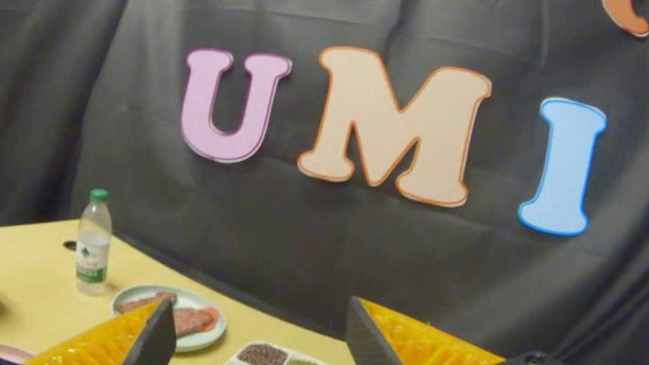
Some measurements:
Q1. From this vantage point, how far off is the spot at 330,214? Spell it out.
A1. Twenty-six inches.

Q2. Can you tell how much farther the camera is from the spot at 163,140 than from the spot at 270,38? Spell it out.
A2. Five inches.

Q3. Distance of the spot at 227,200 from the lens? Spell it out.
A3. Twenty-nine inches.

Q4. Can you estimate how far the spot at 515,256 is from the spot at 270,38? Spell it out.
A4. Twenty-six inches.

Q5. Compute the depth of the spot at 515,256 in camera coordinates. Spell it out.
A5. Twenty-two inches.

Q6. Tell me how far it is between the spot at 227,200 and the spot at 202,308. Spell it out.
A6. Eleven inches.

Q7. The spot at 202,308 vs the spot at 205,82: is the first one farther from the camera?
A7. No.

